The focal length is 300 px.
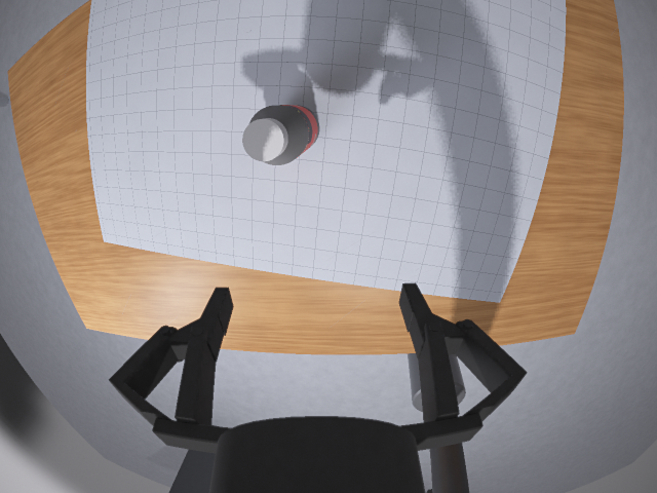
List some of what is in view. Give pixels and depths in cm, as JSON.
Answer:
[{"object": "bottle", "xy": [281, 134], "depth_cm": 19.2}]

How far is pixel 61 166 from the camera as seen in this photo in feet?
1.118

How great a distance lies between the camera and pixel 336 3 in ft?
0.757

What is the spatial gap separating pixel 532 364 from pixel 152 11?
181.2 cm

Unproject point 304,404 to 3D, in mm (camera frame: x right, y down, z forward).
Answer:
(-125, 859, 1499)

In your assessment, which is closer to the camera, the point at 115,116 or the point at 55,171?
the point at 115,116

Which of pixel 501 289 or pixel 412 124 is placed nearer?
pixel 412 124

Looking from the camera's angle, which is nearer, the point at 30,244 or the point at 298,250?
the point at 298,250

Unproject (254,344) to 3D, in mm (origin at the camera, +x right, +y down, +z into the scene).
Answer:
(-113, 151, 439)

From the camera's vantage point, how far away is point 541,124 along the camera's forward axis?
0.838 ft

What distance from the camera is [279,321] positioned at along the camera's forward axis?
0.412m

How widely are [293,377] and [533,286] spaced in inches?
50.95

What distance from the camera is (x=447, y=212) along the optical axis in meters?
0.314

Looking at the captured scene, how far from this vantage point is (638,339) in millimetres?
1104

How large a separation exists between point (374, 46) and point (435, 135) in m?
0.107

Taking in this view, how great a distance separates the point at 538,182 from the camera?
28.4 cm

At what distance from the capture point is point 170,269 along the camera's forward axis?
0.396 metres

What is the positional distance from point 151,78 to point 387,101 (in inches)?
10.68
